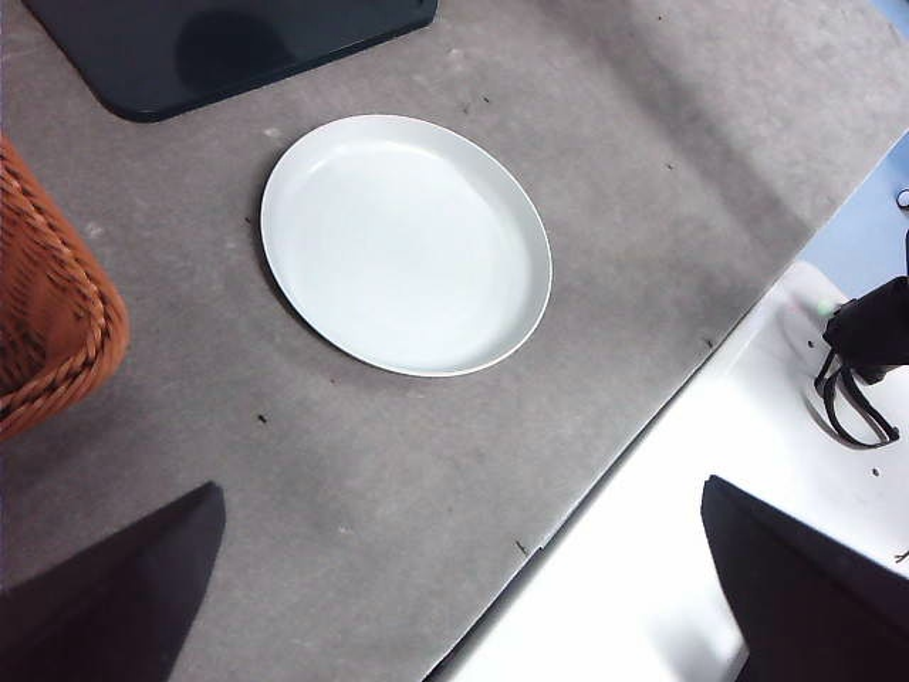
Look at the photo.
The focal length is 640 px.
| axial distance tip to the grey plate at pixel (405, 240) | 30.8 cm |
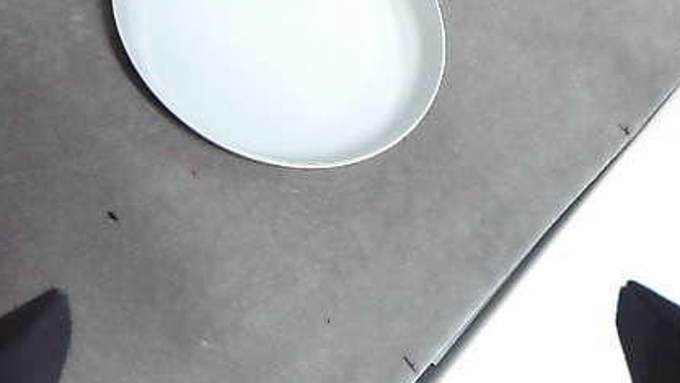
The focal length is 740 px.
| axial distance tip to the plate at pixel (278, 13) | 30.8 cm |
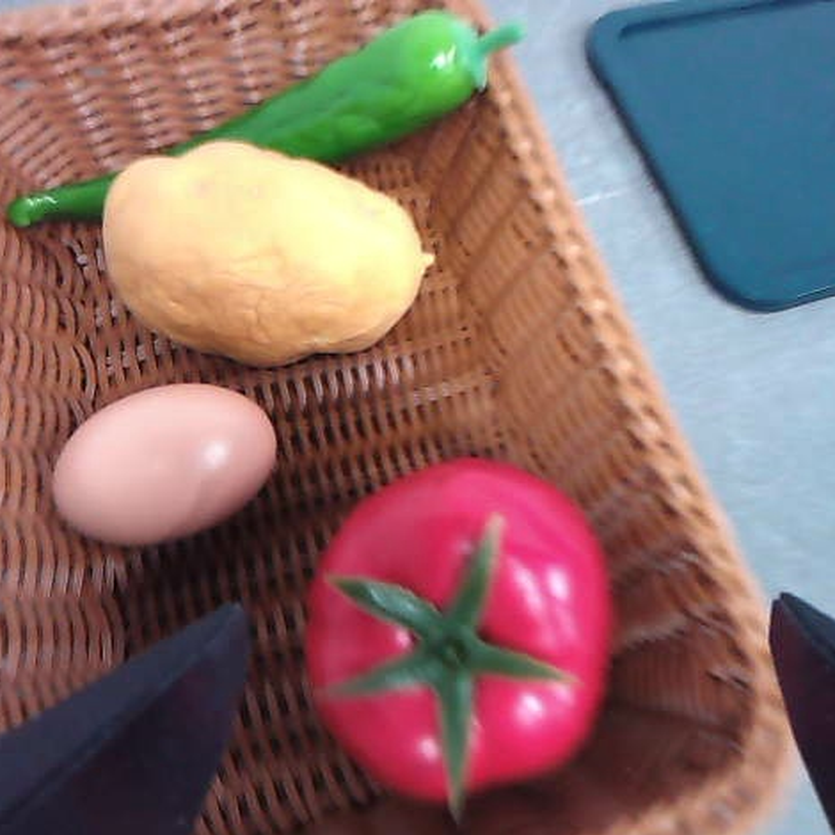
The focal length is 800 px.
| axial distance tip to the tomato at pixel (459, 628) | 4.8 cm |
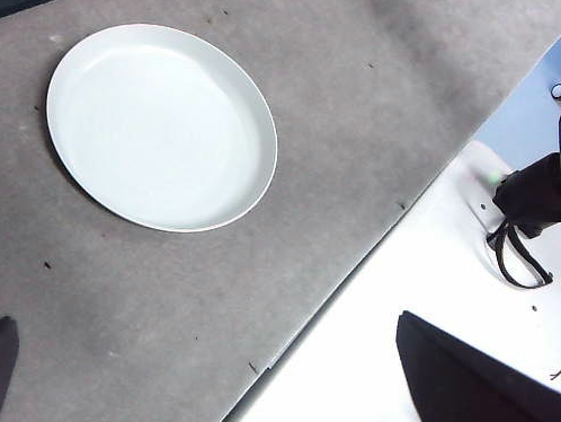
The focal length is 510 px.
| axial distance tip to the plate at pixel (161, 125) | 30.7 cm |
